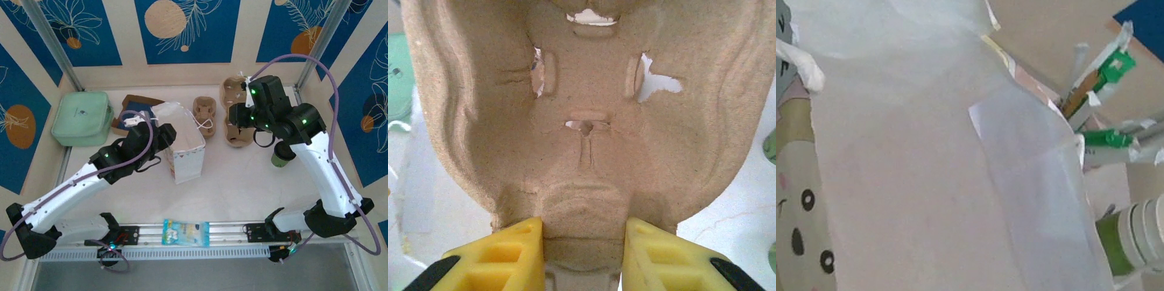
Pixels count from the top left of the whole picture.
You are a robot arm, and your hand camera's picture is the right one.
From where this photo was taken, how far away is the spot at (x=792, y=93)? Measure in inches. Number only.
4.4
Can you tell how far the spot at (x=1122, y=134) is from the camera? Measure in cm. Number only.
43.9
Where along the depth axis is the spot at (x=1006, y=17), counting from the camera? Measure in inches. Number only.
27.5
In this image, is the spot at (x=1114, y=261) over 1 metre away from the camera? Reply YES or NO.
NO
